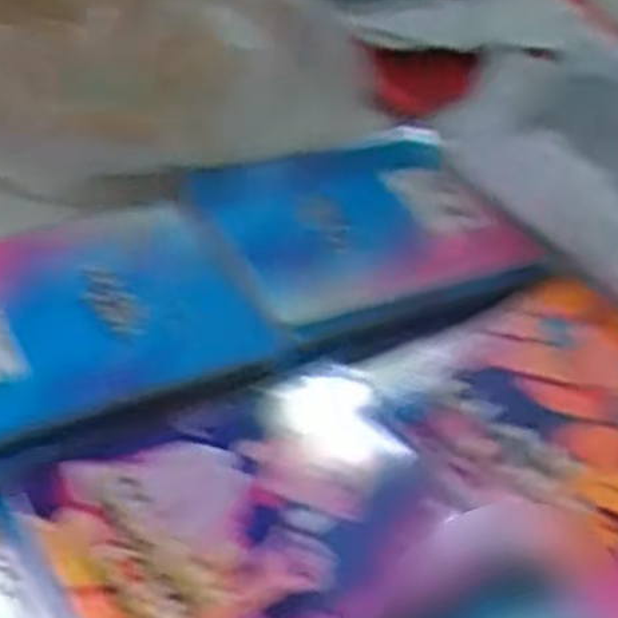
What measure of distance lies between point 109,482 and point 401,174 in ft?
1.101

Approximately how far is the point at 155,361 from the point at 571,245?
0.280m

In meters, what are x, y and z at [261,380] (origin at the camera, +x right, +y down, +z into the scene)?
(-0.026, 0.039, 0.562)

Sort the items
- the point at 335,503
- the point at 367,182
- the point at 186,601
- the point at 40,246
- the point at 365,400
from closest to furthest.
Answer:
the point at 186,601
the point at 335,503
the point at 365,400
the point at 40,246
the point at 367,182

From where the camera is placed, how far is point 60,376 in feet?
1.775

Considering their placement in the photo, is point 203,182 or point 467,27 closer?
point 203,182

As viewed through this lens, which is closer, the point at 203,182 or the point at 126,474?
the point at 126,474

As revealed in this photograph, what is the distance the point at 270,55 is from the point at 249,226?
0.109 meters

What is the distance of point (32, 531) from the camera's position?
473mm

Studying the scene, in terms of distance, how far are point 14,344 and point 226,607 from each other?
0.627ft

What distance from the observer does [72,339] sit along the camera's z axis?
1.847 ft

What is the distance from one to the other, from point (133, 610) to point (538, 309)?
1.051 feet

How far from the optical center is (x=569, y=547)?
507mm

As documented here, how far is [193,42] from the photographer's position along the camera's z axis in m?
0.641

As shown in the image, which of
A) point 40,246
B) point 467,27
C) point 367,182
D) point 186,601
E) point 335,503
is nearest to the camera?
point 186,601

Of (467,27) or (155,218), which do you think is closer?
(155,218)

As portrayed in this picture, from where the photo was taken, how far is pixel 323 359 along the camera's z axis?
589mm

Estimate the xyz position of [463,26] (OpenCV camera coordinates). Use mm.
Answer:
(146, -268, 995)

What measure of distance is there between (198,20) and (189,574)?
350 millimetres

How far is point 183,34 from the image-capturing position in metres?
0.640

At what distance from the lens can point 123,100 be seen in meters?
0.641

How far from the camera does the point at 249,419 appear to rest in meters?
0.538

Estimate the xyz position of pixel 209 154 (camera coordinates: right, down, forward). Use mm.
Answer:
(-67, -103, 691)
